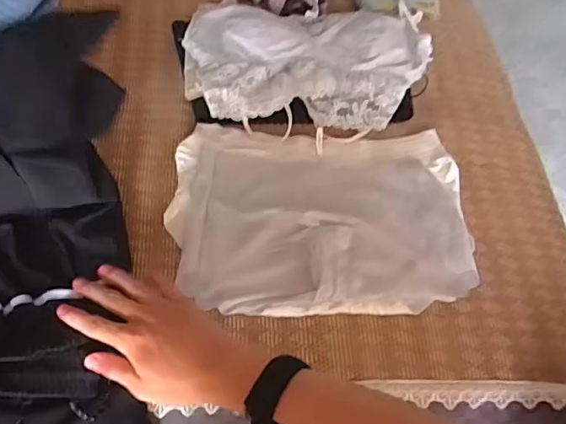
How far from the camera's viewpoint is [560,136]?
1.364m

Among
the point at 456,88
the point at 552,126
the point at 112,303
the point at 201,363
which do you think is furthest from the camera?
the point at 552,126

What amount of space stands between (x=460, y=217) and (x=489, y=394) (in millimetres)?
204

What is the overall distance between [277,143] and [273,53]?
0.356 ft

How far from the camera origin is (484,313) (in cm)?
59.2

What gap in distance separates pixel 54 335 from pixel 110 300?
0.063 metres

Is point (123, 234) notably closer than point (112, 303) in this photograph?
No

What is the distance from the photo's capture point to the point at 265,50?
67.6 centimetres

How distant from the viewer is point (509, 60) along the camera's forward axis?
165.8 cm

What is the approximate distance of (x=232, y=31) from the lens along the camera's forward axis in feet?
2.234

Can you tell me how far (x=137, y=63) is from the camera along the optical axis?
73.5cm

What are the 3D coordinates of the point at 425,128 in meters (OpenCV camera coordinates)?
(0.179, -0.103, 0.730)

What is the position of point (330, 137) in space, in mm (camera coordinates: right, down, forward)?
(57, -91, 703)

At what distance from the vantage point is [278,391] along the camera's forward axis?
385 mm

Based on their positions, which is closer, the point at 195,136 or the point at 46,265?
the point at 46,265

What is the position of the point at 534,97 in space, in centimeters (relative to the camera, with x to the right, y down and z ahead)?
(62.7, -28.0, 148.0)

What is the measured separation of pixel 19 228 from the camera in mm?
534

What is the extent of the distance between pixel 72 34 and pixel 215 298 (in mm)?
282

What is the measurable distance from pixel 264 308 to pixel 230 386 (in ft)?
0.431

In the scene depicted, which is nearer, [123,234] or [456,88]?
[123,234]

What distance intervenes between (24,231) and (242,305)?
245 millimetres

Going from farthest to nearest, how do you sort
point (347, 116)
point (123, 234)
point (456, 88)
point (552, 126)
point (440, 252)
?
point (552, 126), point (456, 88), point (347, 116), point (440, 252), point (123, 234)

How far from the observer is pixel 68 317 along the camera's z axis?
48.2 centimetres
